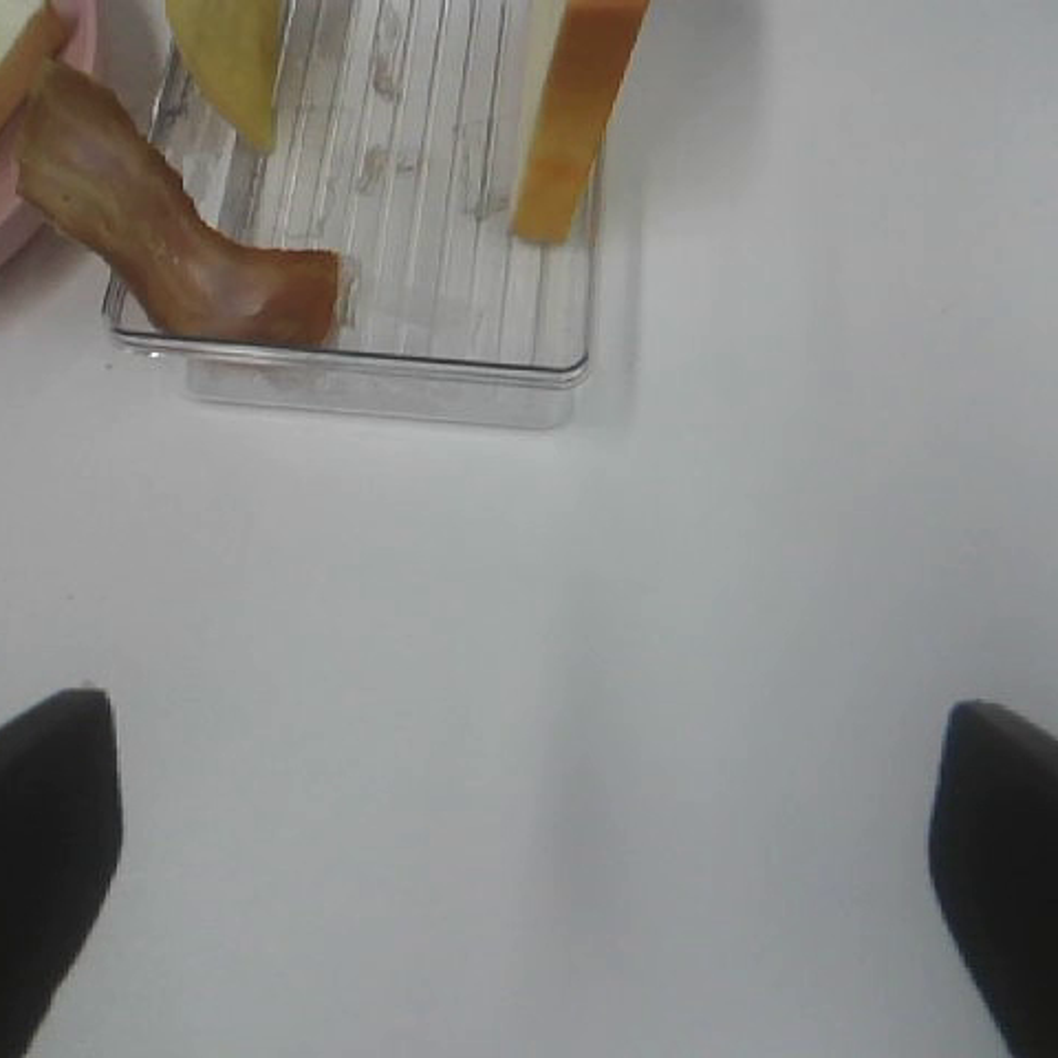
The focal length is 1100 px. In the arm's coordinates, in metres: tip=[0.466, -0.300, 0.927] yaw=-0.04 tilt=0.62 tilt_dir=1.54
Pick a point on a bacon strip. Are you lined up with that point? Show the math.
Bacon strip: at (98, 177)
Where the gripper would land if lowered vertically: (523, 773)
Gap right in the image ≈ -0.112 m
Gap up in the image ≈ 0.150 m
Image right, in the arm's axes = (cos(yaw), sin(yaw)) = (cos(-0.04), sin(-0.04)) = (0.999, -0.040)
Image up, in the arm's axes = (-sin(yaw), cos(yaw)) = (0.040, 0.999)
Move = gap right × image right + gap up × image up = -0.112 × (0.999, -0.040) + 0.150 × (0.040, 0.999) = (-0.106, 0.154) m
New position = tip + move = (0.466, -0.300) + (-0.106, 0.154) = (0.360, -0.146) m
Length of the move = √((-0.106)² + 0.154²) = 0.187 m
Lined up (within 0.02 m)? 0.187 ≥ 0.02, so no
